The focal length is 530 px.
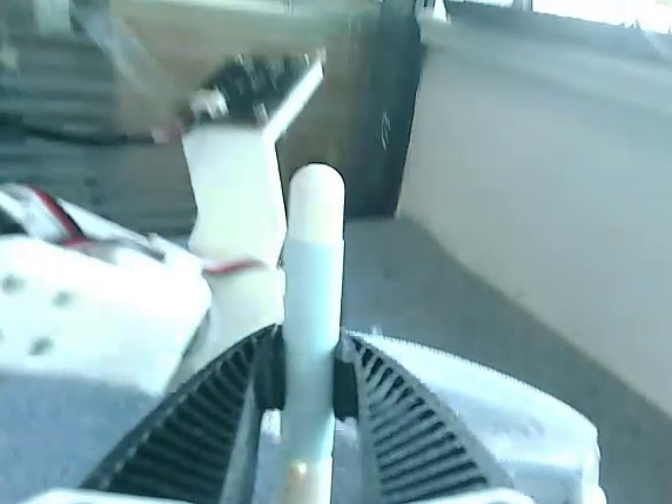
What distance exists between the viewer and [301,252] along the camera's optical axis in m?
0.112

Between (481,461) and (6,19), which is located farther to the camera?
(6,19)

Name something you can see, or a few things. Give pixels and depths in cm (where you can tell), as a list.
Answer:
- pen [313, 279]: 11.3 cm
- pouch [503, 407]

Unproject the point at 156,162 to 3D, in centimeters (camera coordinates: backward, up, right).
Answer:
(-66.0, 11.1, -22.2)

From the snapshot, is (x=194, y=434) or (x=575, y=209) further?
(x=575, y=209)

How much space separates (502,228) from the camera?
0.642 metres

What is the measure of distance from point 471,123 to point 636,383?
344 millimetres

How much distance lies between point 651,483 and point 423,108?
0.511 m

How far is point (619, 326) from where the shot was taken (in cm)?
52.9

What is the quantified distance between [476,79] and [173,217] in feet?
1.365

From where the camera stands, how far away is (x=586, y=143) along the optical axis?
1.733 ft

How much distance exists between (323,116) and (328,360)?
61.2 cm

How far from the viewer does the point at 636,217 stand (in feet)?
1.633

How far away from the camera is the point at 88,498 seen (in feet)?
0.237

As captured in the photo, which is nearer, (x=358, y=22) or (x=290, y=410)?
(x=290, y=410)

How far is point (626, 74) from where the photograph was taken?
450 mm

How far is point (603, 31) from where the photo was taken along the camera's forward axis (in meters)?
0.439

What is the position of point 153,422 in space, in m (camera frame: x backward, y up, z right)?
(-0.093, -0.029, -0.032)
